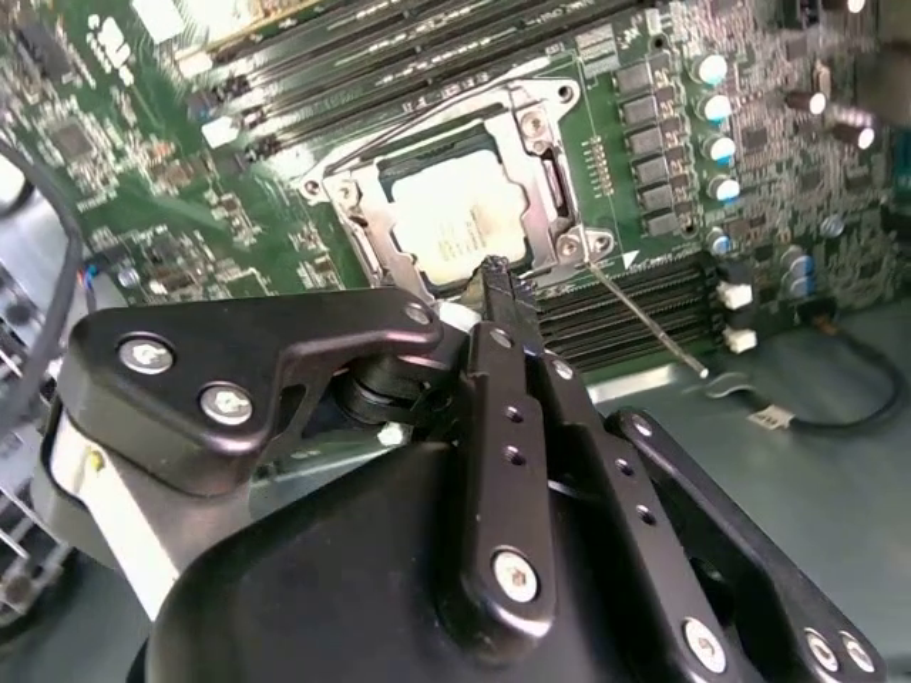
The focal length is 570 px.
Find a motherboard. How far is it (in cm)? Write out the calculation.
Pixel: (245, 148)
Opposite edges: (61, 184), (891, 184)
Span in pixels = 891 - 61 = 830 px
True span ~ 30.1 cm
Depth = focal length * true span / span in pixels = 570 * 30.1 / 830 = 20.7 cm
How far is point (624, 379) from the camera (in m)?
0.244
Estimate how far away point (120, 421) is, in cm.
6.6
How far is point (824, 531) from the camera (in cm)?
16.1
